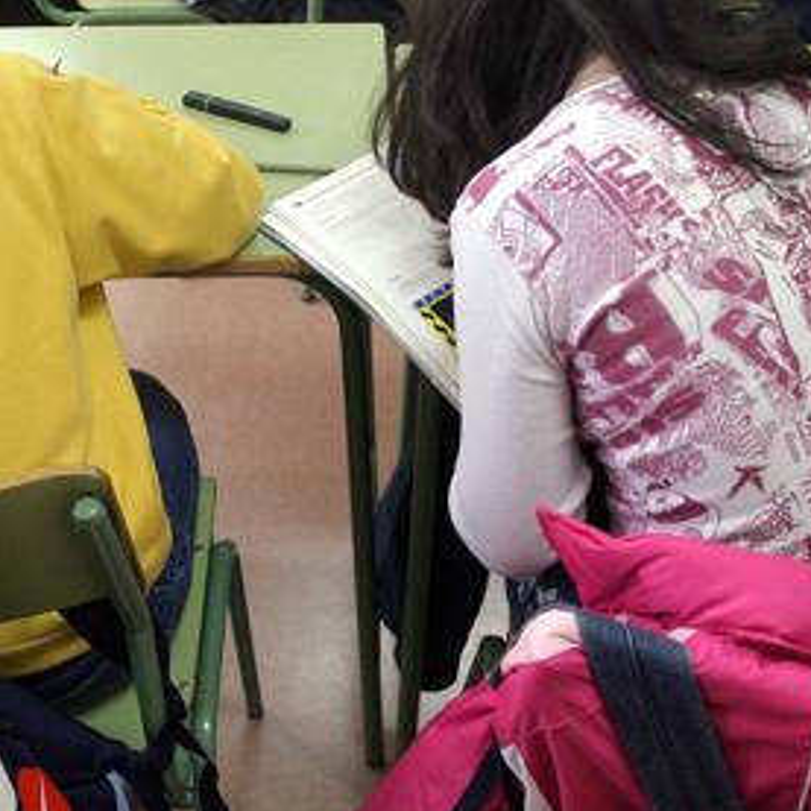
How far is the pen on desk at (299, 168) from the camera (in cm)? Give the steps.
Opposite edges: (255, 167), (334, 170)
Real size ≈ 8.4 cm
Size in the image = √((334 - 255)² + (170 - 167)²) = 79 px
Focal length ≈ 1230 px
Distance from the camera = focal length × real size / size in the image = 1230 × 8.4 / 79 = 130.8 cm
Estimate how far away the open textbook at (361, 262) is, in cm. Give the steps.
Opposite edges: (263, 216), (459, 397)
Real size ≈ 25.2 cm
Size in the image = √((459 - 263)² + (397 - 216)²) = 267 px
Distance from the camera = focal length × real size / size in the image = 1230 × 25.2 / 267 = 116.1 cm
